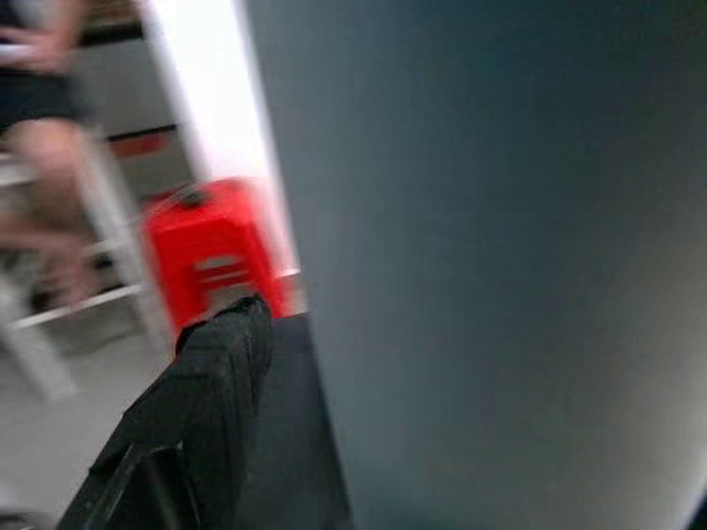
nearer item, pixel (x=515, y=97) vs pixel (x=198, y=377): pixel (x=515, y=97)
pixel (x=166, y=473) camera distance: 61 millimeters
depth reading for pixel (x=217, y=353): 78 millimeters
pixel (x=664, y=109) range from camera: 34 millimeters
